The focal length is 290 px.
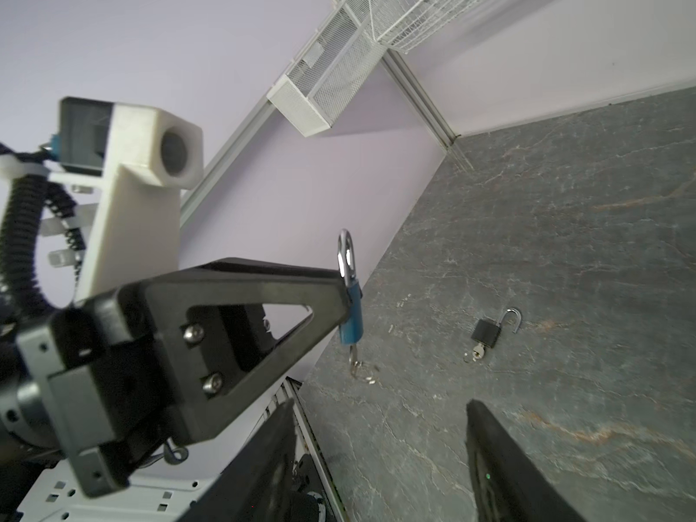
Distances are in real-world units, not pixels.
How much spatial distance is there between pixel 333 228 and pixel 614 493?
60.4 centimetres

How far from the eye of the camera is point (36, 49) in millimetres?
492

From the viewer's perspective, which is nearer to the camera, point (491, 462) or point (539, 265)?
point (491, 462)

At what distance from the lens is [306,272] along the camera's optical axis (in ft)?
0.510

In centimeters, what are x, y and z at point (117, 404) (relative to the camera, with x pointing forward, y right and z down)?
(11.6, -8.1, 4.8)

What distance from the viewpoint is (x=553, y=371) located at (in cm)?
30.5

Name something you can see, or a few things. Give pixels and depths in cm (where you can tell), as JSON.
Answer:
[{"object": "padlock", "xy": [352, 316], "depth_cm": 13.4}, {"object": "key", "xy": [354, 361]}]

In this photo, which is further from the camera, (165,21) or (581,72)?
(165,21)

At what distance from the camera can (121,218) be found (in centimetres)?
13.8

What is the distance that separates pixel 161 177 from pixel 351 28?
0.649m

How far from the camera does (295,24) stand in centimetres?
60.7

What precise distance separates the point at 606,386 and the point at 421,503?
0.788ft

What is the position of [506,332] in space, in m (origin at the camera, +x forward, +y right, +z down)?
(0.370, 0.211, 0.088)

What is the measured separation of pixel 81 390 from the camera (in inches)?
4.40

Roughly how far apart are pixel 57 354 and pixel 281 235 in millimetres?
567

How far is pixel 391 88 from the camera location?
0.712 meters

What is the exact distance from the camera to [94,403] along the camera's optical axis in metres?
0.112
